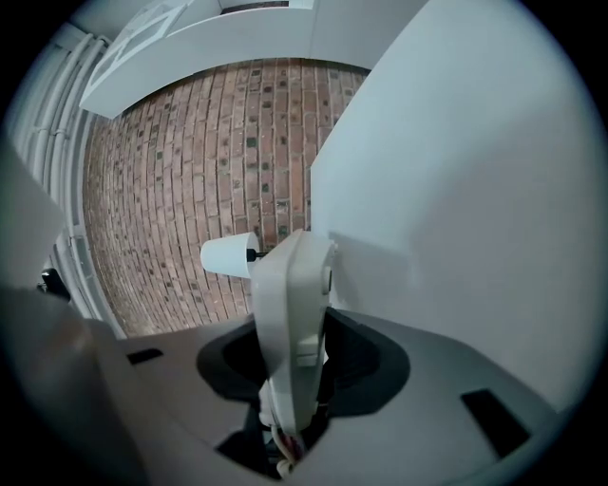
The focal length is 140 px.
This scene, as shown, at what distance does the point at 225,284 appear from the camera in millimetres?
603

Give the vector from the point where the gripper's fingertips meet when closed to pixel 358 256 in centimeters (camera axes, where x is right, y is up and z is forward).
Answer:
(7.7, 3.3, 7.1)

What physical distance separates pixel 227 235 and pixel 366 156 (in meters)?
0.573

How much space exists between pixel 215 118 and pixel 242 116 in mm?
125

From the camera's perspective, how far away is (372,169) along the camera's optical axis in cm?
12.7

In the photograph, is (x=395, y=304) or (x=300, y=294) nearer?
(x=300, y=294)

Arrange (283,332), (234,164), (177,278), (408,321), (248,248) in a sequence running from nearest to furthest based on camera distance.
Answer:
(283,332) < (408,321) < (248,248) < (234,164) < (177,278)

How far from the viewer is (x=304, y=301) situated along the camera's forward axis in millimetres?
67

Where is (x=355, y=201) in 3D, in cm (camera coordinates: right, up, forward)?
(6.6, 5.0, 17.4)

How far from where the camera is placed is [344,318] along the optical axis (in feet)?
0.251

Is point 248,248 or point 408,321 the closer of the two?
point 408,321

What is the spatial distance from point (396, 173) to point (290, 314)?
12.3 cm

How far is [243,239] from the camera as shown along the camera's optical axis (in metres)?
0.413

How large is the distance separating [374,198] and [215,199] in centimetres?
58.9

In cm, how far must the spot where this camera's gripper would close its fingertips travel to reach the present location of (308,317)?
4.0

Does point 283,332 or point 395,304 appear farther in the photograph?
point 395,304

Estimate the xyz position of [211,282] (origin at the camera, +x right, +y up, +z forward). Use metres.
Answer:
(-0.433, -0.195, 0.595)

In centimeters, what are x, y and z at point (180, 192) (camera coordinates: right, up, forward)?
(-53.3, 21.1, 49.0)

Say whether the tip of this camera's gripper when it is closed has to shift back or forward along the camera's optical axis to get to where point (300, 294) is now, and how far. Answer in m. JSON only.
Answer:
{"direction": "back", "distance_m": 0.041}

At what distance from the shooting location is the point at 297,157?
509mm

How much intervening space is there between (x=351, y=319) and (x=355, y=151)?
17.8 cm

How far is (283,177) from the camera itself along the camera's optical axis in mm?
522

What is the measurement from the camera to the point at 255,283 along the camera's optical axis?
6.4cm

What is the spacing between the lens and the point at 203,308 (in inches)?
24.59

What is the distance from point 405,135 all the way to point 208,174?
2.119 ft

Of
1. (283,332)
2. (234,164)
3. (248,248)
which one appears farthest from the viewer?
(234,164)

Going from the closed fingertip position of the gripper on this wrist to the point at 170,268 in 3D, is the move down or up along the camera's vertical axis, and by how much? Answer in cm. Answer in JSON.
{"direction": "down", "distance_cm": 8.3}
